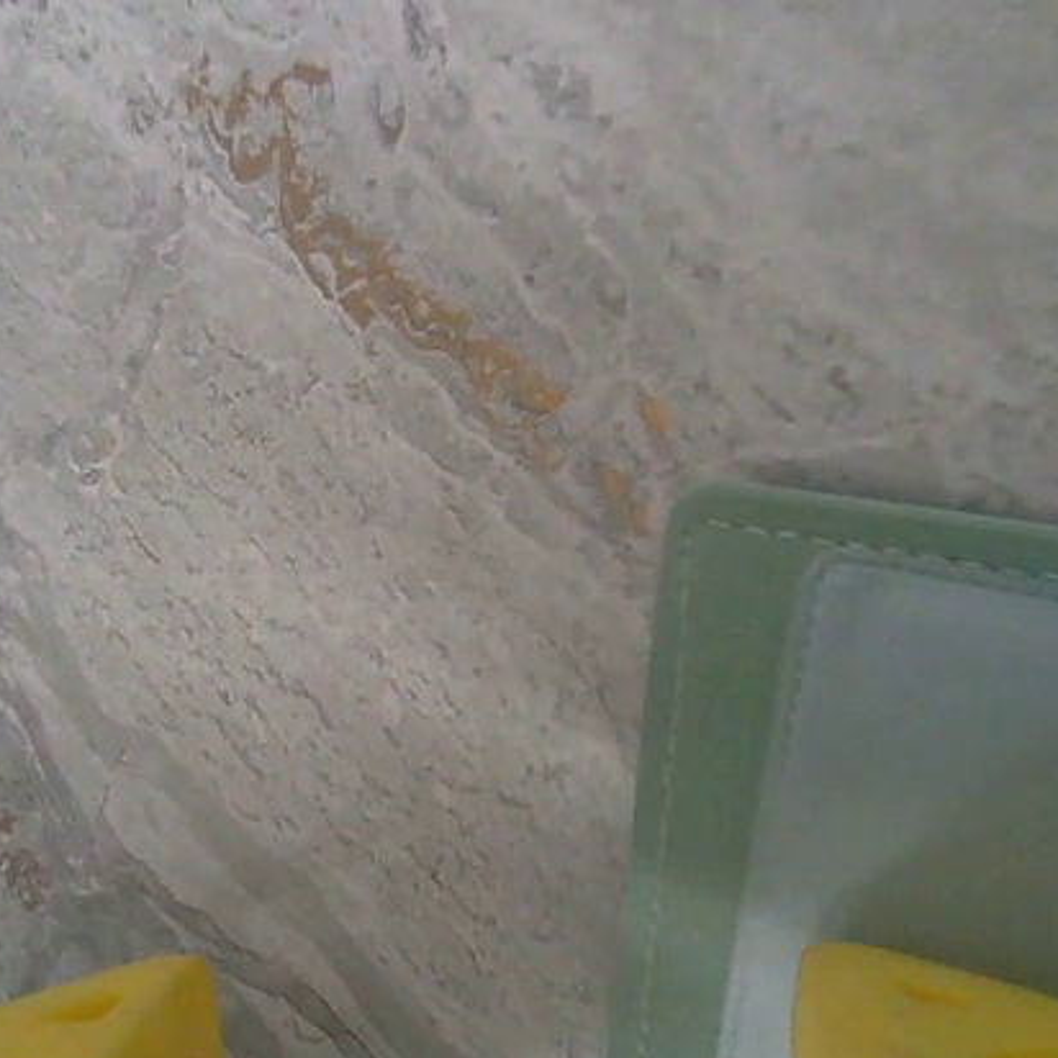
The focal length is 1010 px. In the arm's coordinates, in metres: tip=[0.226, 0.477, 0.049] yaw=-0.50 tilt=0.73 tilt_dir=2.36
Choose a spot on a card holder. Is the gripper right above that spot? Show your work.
Card holder: at (699, 851)
Where the gripper would land: (665, 880)
Error right in the picture: about 0.004 m
Error up in the picture: about 0.006 m
Picture right, in the arm's axes = (cos(yaw), sin(yaw)) = (cos(-0.50), sin(-0.50)) = (0.878, -0.479)
Picture up, in the arm's axes = (-sin(yaw), cos(yaw)) = (0.479, 0.878)
Move = error right * picture right + error up * picture up = 0.004 * (0.878, -0.479) + 0.006 * (0.479, 0.878) = (0.006, 0.003) m
Goal = tip + move = (0.226, 0.477) + (0.006, 0.003) = (0.232, 0.480) m
Distance to move = sqrt(0.006^2 + 0.003^2) = 0.007 m
Lined up (within 0.02 m)? 0.007 < 0.02, so yes
